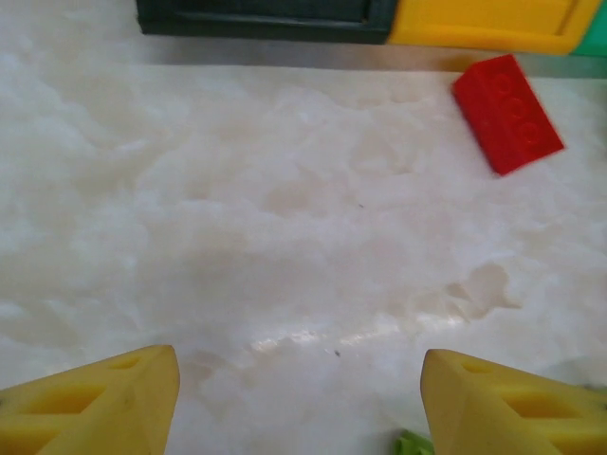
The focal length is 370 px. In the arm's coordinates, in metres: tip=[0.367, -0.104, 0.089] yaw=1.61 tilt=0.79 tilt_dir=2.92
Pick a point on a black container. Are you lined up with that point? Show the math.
Black container: pixel (329, 21)
Going straight down, the gripper lands at: (256, 358)
Error right in the picture ≈ 0.023 m
Error up in the picture ≈ 0.155 m
Picture right, in the arm's axes = (cos(yaw), sin(yaw)) = (cos(1.61), sin(1.61)) = (-0.039, 0.999)
Picture up, in the arm's axes = (-sin(yaw), cos(yaw)) = (-0.999, -0.039)
Move = error right × picture right + error up × picture up = 0.023 × (-0.039, 0.999) + 0.155 × (-0.999, -0.039) = (-0.156, 0.017) m
Goal = tip + move = (0.367, -0.104) + (-0.156, 0.017) = (0.211, -0.087) m
Distance to move = √((-0.156)² + 0.017²) = 0.157 m
Lined up (within 0.02 m)? 0.157 ≥ 0.02, so no
